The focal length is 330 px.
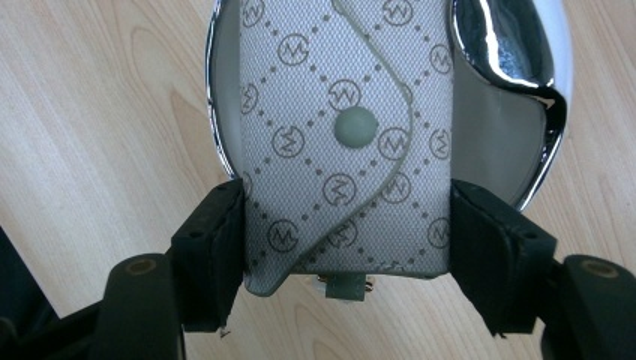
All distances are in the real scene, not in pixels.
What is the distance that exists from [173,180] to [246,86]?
0.138m

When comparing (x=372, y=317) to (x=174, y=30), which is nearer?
(x=174, y=30)

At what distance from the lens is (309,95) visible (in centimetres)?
8.2

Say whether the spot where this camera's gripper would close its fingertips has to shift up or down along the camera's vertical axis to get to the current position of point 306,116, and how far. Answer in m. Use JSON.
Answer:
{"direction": "up", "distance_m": 0.023}

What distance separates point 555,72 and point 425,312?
0.582 ft

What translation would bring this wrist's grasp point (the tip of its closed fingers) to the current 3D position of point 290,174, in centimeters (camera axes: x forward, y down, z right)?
(-2.8, -0.8, -1.6)

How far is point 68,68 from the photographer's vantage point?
0.630 ft

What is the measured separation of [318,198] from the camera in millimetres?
84

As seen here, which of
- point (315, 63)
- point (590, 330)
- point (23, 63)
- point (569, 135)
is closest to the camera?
point (590, 330)

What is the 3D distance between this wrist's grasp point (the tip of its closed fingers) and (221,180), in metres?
0.114

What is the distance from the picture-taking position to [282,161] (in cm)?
8.5

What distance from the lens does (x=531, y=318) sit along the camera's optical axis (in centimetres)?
7.0

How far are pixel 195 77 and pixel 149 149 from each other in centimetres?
5.2

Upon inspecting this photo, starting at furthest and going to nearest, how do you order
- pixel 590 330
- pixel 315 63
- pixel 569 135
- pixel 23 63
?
pixel 569 135 → pixel 23 63 → pixel 315 63 → pixel 590 330

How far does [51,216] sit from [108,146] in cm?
5.6

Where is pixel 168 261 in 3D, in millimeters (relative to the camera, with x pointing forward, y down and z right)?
(67, 17, -30)

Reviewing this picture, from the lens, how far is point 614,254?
226 millimetres

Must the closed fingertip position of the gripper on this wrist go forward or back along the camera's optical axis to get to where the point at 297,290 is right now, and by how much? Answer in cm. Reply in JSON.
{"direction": "forward", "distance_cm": 10.0}

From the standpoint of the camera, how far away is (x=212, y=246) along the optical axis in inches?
2.64

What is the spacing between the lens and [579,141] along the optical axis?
21.8cm

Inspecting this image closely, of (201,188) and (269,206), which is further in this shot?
(201,188)

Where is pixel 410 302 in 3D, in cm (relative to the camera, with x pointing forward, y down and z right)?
(21.8, 8.2, 6.2)

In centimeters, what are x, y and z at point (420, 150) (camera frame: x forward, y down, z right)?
(8.3, -0.7, 2.6)

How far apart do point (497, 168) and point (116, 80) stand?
0.208 metres

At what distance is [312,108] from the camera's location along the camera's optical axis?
8.3 centimetres

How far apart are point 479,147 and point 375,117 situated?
0.052 meters
